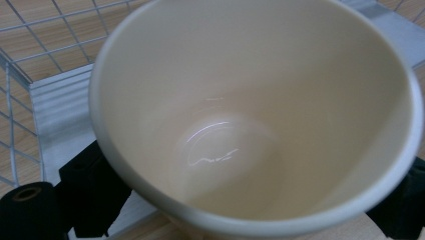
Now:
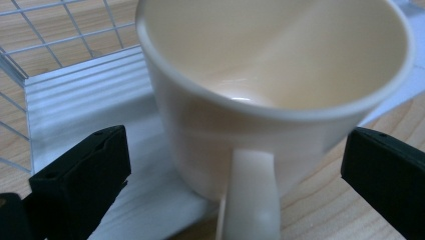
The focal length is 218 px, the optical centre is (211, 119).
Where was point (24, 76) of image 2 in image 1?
[29, 81]
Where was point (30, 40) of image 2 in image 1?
[32, 48]
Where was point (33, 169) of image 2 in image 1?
[42, 160]
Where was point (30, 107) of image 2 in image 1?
[36, 108]
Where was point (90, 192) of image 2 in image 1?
on the gripper
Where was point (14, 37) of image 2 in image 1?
[17, 46]
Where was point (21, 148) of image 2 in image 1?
[30, 144]
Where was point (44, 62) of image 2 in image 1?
[45, 68]
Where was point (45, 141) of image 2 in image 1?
[51, 136]
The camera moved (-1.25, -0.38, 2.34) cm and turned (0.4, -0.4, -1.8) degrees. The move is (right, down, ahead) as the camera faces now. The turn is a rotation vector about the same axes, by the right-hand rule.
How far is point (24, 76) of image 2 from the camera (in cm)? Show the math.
Match in image 1: (29, 81)
Lens distortion: small
With the camera's turn undone = (29, 81) rotated by (-0.4, 0.4, 1.8) degrees = (33, 77)
Shift in x = 33 − 24 = 9 px, too small to triangulate
Depth by eye ≈ 17.3 cm
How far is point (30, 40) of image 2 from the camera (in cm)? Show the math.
Match in image 1: (32, 48)
Lens distortion: small
With the camera's turn undone = (32, 48) rotated by (-0.4, 0.4, 1.8) degrees = (37, 45)
Shift in x = 37 − 30 = 7 px, too small to triangulate
Depth by eye ≈ 21.4 cm
